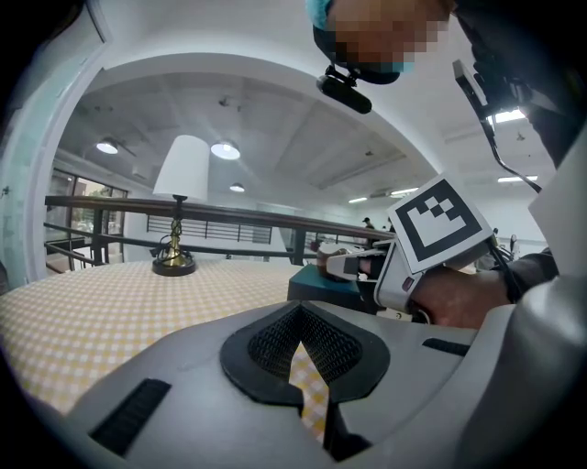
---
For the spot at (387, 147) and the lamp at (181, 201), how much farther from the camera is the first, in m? by 2.71 meters
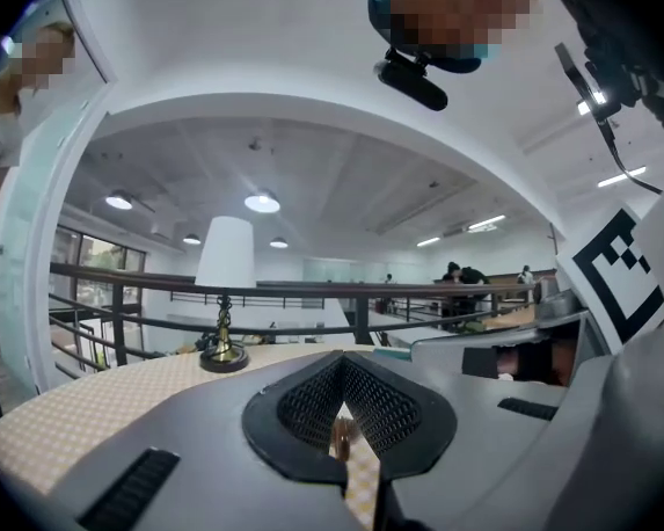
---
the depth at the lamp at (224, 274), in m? Looks like 0.36 meters.
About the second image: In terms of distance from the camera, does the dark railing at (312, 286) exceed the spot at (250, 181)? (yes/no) no
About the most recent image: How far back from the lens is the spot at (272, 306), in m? Roughly 6.01 meters from the viewpoint.
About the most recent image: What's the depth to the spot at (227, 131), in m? 2.31 meters.
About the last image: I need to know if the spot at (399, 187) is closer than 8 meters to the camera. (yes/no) yes
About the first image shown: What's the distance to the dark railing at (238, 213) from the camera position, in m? Approximately 0.67 meters.
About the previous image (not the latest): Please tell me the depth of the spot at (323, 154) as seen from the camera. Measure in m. That's 4.09 meters.
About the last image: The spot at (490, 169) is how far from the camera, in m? Close to 1.22 meters.
